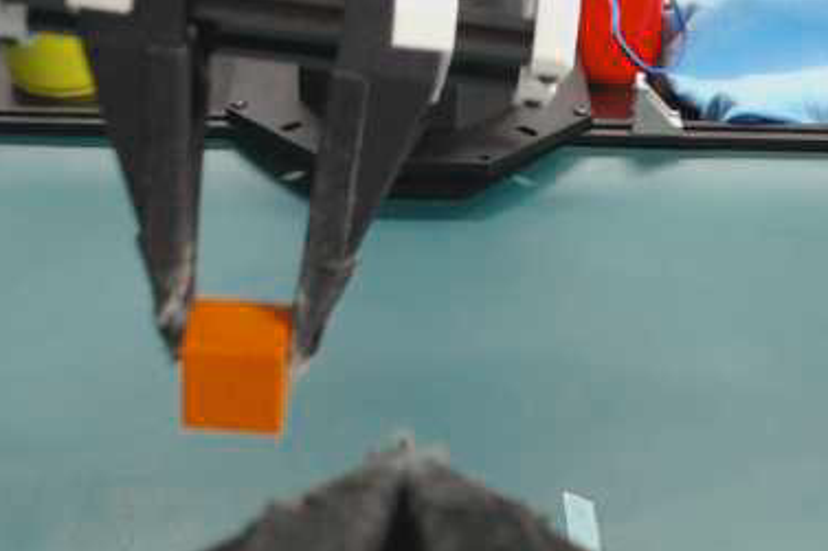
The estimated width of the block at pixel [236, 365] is 2.2 cm.
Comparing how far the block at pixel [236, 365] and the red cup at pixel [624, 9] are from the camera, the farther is the red cup.
